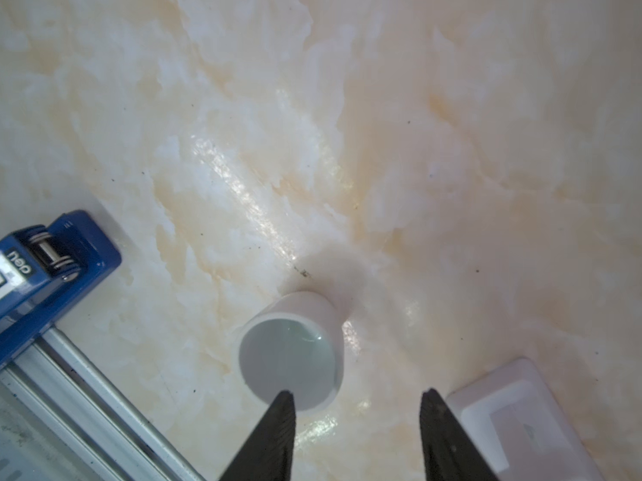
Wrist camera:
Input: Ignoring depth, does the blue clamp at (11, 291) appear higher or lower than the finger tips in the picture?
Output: In the picture, the blue clamp at (11, 291) appears higher than the finger tips.
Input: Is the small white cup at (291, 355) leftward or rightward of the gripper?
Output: The small white cup at (291, 355)? left.
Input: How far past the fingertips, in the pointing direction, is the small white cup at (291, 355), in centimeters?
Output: Something like 3.6 centimeters.
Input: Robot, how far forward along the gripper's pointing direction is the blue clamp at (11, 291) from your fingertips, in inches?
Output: About 1.5 inches, forward only.
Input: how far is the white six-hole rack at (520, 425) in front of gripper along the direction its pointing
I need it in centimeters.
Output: About 2.0 centimeters.
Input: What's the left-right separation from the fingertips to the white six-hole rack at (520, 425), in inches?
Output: It comes to 3.0 inches right.
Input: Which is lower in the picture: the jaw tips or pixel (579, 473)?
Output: In the picture, pixel (579, 473) appears lower than the jaw tips.
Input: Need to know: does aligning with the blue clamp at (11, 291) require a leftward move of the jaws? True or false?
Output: True
